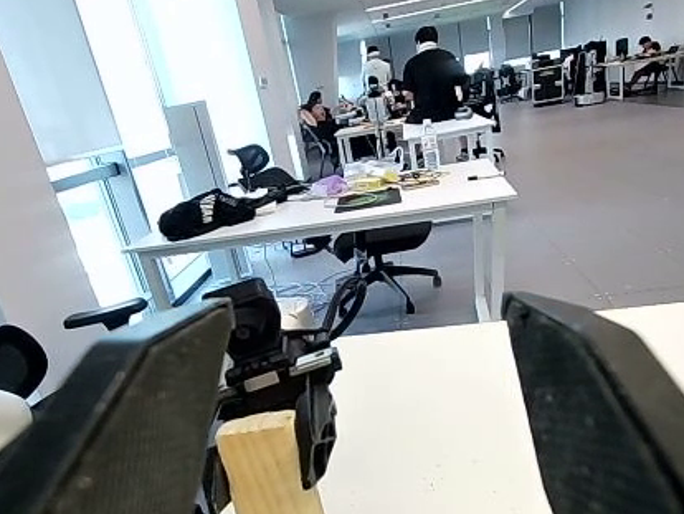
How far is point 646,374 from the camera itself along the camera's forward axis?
0.06 meters

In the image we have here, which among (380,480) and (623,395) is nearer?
(623,395)

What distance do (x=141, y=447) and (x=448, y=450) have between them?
519 mm

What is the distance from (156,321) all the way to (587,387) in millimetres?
67

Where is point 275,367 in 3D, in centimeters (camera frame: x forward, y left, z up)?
(29.2, 3.8, -6.4)

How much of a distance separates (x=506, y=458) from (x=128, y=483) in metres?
0.51

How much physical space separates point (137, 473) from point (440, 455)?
512 millimetres

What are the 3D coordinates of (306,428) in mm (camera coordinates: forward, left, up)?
(261, 18, -89)

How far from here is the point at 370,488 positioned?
19.94 inches

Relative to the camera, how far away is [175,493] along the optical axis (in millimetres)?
77

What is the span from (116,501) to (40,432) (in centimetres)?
1.2

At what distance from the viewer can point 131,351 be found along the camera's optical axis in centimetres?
7.3

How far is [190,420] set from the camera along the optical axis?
0.08 metres

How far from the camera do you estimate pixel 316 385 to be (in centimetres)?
29.2

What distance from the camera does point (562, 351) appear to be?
0.07 m

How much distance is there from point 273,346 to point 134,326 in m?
0.22

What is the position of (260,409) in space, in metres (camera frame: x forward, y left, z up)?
(0.287, 0.046, -0.086)

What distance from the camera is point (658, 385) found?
0.198 ft

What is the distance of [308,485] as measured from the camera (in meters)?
0.26
